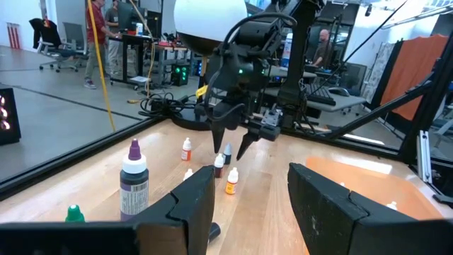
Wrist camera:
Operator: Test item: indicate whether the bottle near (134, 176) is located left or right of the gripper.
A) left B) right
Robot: A
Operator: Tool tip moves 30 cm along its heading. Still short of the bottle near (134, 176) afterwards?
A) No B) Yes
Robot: A
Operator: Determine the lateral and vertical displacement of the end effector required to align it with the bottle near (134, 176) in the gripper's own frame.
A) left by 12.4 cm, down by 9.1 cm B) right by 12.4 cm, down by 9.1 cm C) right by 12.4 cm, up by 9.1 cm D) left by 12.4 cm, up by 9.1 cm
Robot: A
